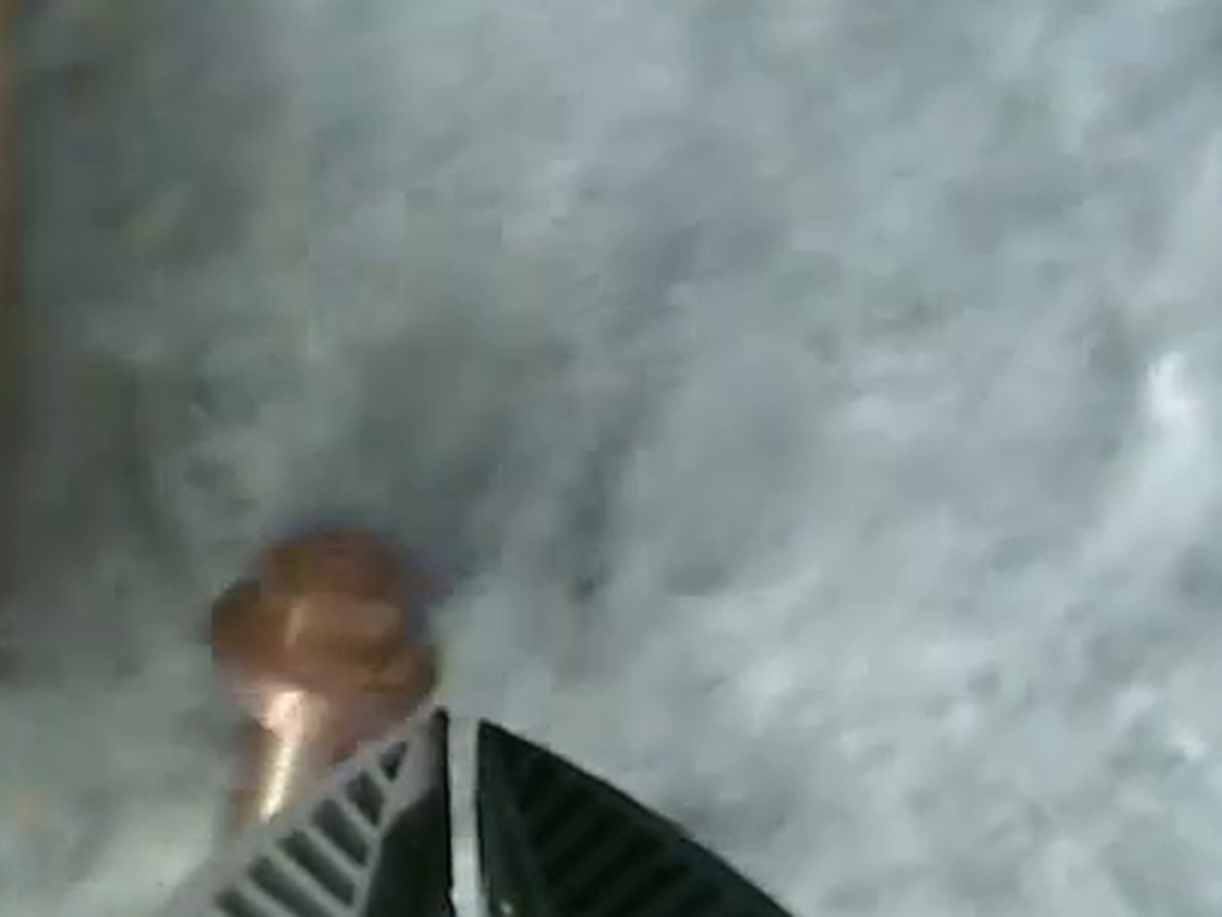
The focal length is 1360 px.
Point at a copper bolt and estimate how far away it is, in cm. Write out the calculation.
Location: (316, 627)
Edge pixels: (228, 683), (437, 651)
Size in the image = √((437 - 228)² + (683 - 651)²) = 211 px
Real size ≈ 1.8 cm
Distance = focal length × real size / size in the image = 1360 × 1.8 / 211 = 11.6 cm
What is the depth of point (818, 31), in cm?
9.9
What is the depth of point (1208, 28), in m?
0.097
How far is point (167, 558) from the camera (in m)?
0.120
